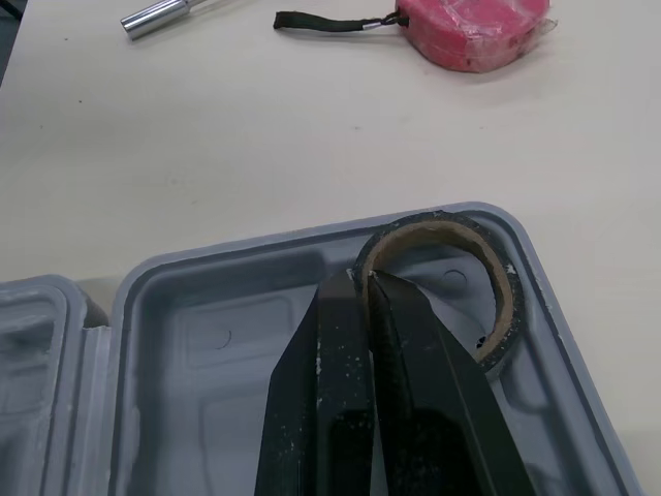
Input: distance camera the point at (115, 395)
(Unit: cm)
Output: Approximately 10.4 cm
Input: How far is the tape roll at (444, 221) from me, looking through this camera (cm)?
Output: Approximately 10.3 cm
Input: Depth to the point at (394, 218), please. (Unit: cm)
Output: Approximately 11.6 cm
